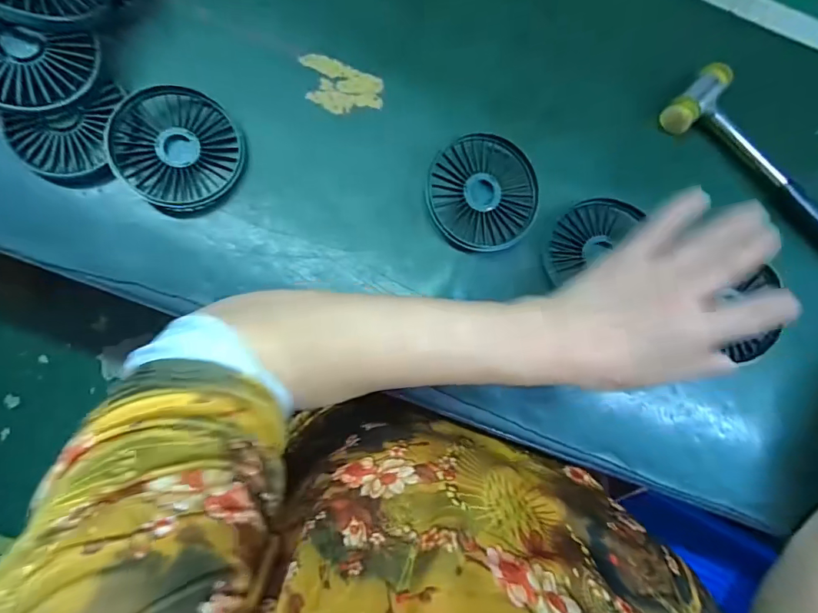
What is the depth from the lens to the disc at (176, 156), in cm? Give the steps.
Opposite edges: (105, 149), (246, 149)
True size parallel to the image plane ≈ 10.2 cm
Size in pixels = 246 - 105 = 141 px
Focal length ≈ 430 px
Distance = focal length * true size / size in pixels = 430 * 10.2 / 141 = 31.1 cm
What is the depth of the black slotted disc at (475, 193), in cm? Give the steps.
Opposite edges: (482, 133), (482, 252)
True size parallel to the image plane ≈ 9.1 cm
Size in pixels = 252 - 133 = 119 px
Distance = focal length * true size / size in pixels = 430 * 9.1 / 119 = 32.9 cm
